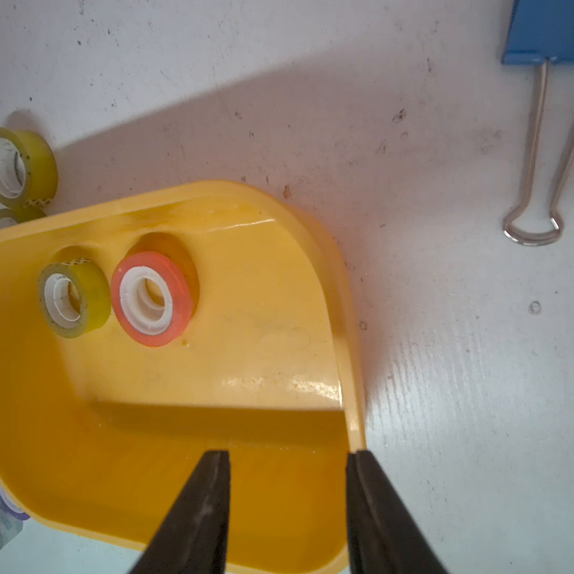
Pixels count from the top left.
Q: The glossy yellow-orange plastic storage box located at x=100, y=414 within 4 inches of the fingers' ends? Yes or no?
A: No.
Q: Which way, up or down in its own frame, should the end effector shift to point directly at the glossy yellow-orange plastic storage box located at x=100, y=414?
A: Down.
